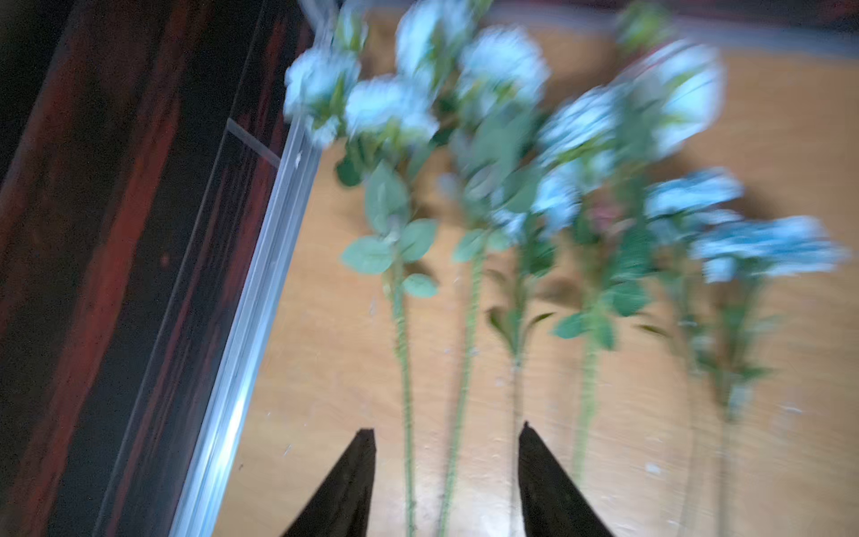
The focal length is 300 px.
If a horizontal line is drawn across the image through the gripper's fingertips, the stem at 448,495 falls below it.
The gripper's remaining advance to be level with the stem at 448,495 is 87 mm.
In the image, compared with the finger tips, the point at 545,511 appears lower.
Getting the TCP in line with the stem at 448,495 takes 7 mm right and 188 mm down.
